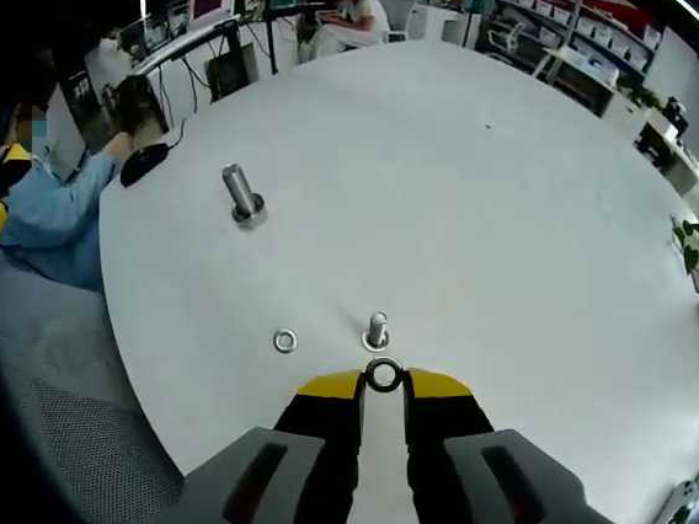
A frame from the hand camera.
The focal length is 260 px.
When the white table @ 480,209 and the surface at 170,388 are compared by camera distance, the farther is the white table @ 480,209.
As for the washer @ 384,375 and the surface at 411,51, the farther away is the surface at 411,51.
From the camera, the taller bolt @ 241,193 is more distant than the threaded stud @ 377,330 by 6.8 cm.
